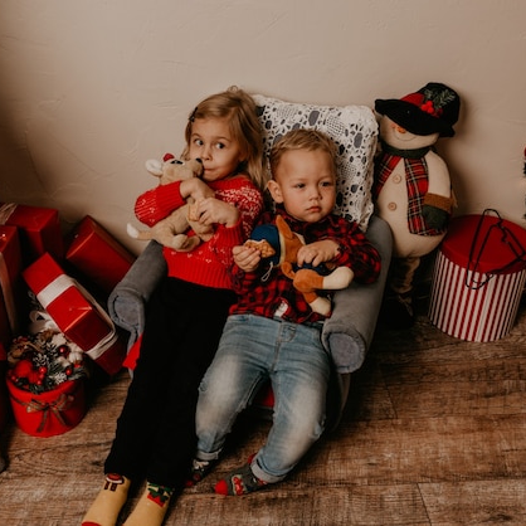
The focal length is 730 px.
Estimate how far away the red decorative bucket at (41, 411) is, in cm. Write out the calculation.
Edge pixels: (11, 408), (86, 408)
Actual size ≈ 21.7 cm
Apparent size = 86 − 11 = 75 px
Distance from the camera = focal length × actual size ÷ apparent size = 730 × 21.7 ÷ 75 = 211.2 cm
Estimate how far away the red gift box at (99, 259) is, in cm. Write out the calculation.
Edge pixels: (72, 232), (125, 275)
Actual size ≈ 22.4 cm
Apparent size = √((125 − 72)² + (275 − 232)²) = 68 px
Distance from the camera = focal length × actual size ÷ apparent size = 730 × 22.4 ÷ 68 = 240.5 cm
